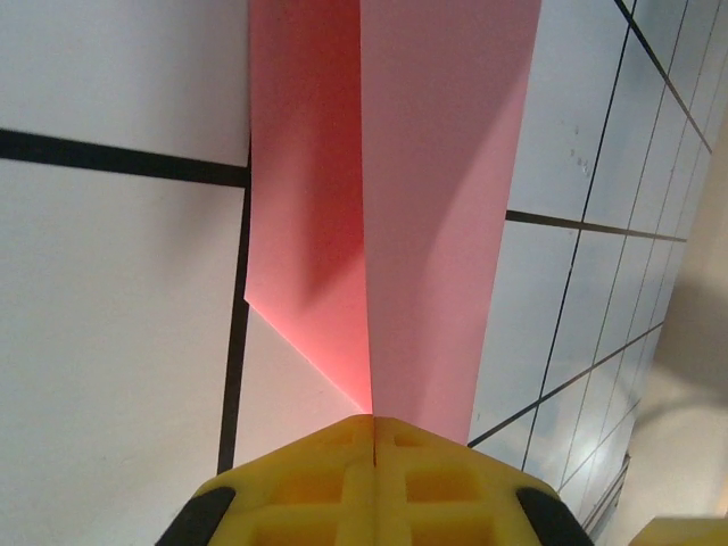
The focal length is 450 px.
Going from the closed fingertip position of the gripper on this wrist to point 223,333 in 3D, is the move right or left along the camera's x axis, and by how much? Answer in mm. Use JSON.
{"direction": "left", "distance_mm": 29}

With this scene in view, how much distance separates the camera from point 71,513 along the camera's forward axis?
0.077 metres

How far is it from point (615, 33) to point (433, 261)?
0.159 meters

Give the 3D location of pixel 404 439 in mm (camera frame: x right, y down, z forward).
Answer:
(8, 29, 80)

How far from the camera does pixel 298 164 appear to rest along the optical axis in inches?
3.61

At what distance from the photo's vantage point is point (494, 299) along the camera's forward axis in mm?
178

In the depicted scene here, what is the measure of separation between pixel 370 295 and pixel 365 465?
5.3 centimetres

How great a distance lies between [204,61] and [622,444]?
2.021ft

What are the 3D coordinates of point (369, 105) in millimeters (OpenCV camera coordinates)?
(2, -38, 101)

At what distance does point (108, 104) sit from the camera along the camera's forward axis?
66 millimetres

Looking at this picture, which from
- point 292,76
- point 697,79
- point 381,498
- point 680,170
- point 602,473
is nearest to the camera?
point 381,498

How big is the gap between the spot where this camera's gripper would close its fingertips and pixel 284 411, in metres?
0.025

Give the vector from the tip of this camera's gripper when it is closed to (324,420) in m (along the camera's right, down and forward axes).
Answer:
(-0.011, 0.004, 0.026)

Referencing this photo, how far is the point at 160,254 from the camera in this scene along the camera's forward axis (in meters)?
0.077

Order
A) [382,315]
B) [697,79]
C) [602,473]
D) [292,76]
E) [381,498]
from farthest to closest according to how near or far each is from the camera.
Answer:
[602,473], [697,79], [382,315], [292,76], [381,498]

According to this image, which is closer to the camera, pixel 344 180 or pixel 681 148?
pixel 344 180

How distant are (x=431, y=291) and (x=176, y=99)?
0.299ft

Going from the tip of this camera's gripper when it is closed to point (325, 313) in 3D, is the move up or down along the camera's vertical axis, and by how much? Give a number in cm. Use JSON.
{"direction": "up", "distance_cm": 2.5}

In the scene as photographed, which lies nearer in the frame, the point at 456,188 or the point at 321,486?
the point at 321,486

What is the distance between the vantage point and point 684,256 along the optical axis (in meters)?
0.568

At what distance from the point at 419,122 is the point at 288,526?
0.095 m

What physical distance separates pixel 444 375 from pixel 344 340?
0.059 meters

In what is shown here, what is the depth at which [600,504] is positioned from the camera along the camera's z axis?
1.704 feet

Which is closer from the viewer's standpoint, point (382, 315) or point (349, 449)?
point (349, 449)

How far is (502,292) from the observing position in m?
0.182

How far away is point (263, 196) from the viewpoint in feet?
0.290

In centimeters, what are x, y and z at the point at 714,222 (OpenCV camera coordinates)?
(43.4, -6.6, 54.8)
